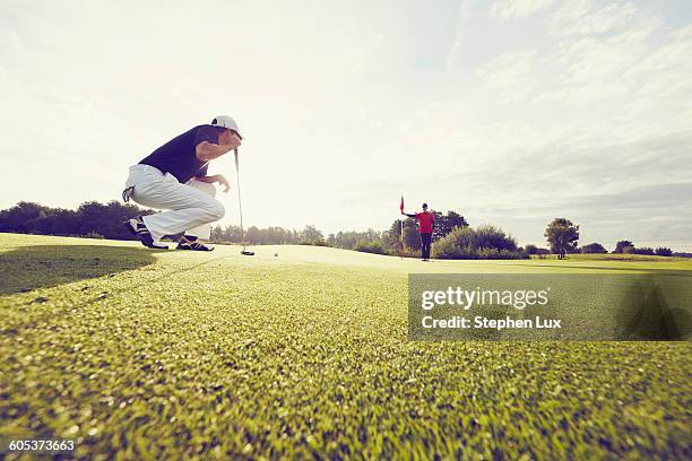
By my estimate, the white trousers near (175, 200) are 9.4 feet from the camera.
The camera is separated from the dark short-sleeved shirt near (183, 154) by 9.4 feet.
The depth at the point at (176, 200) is 9.4 feet.
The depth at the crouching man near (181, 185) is 9.3 feet.
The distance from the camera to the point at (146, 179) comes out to 9.1 feet.
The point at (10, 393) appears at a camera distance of 3.0 feet.
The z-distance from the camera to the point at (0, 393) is 3.0 feet.
